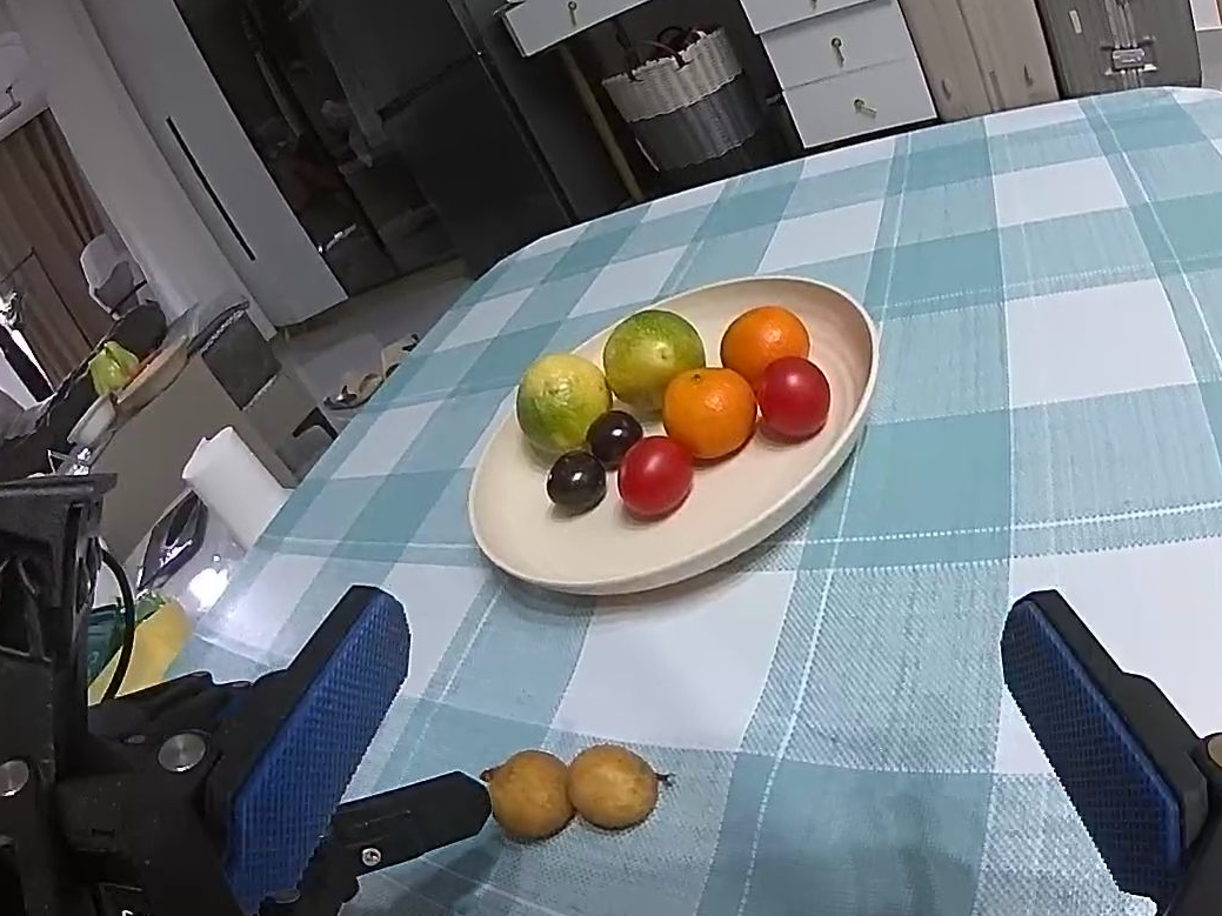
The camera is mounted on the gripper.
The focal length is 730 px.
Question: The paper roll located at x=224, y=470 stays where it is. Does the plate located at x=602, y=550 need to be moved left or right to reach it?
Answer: left

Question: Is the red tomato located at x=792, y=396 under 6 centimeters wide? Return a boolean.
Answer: true

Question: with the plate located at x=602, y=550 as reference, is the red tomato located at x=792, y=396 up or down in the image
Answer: up

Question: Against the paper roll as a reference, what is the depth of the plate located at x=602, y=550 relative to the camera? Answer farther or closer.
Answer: closer

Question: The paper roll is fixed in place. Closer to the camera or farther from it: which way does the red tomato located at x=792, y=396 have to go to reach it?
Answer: farther

